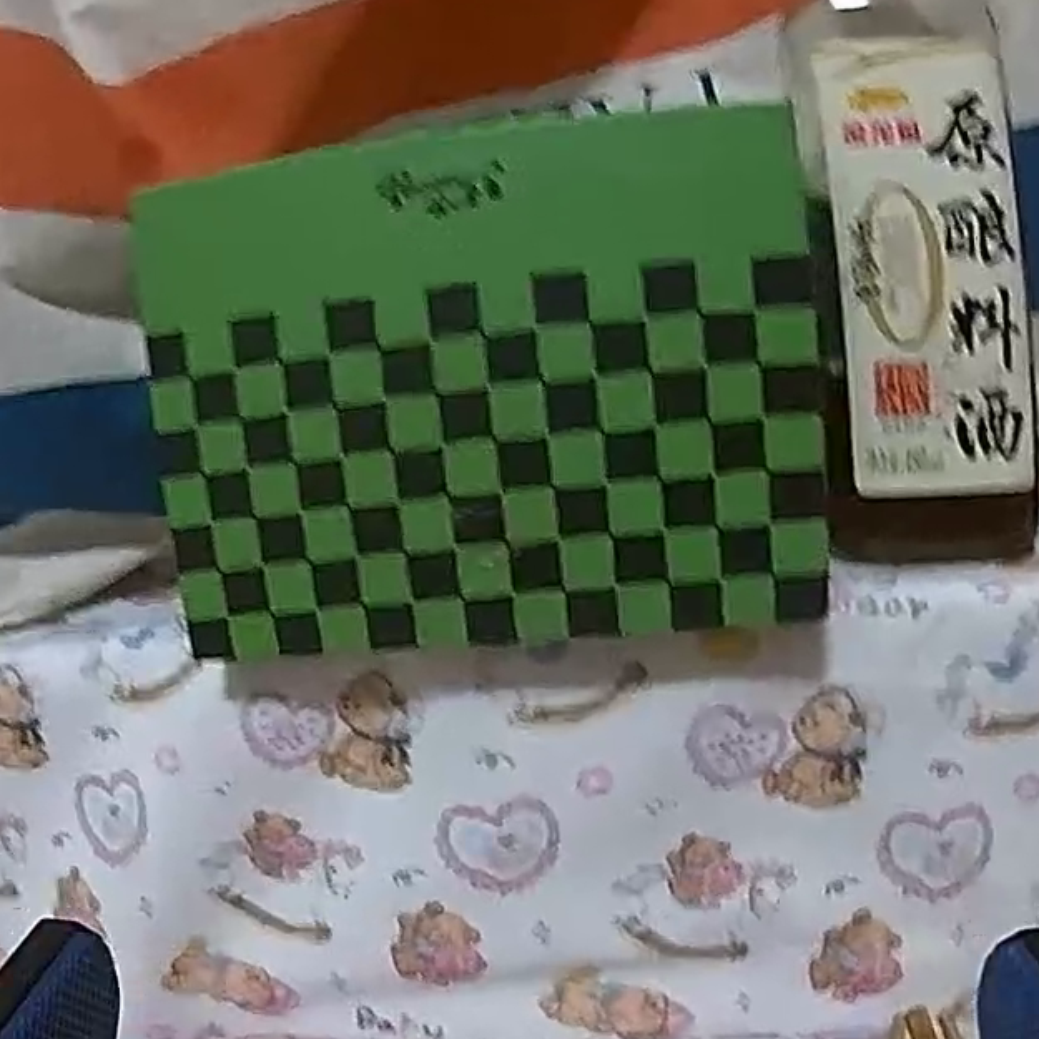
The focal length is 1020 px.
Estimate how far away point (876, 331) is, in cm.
28.0
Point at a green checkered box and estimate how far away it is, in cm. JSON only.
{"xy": [486, 408], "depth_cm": 24.6}
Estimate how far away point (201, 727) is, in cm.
29.8
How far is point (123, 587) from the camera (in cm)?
36.7
